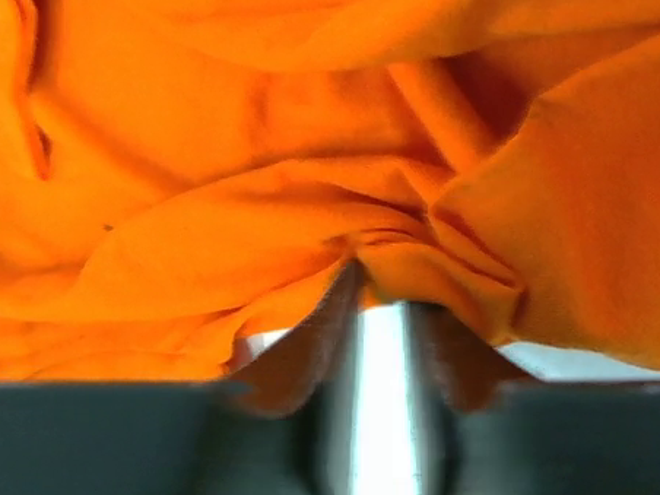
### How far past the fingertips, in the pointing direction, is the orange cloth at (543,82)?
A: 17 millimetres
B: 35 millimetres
A: 17 millimetres

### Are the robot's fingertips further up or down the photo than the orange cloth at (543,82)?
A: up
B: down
B: down

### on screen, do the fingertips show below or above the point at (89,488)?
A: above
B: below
A: above

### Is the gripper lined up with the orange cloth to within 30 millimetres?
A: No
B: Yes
A: No

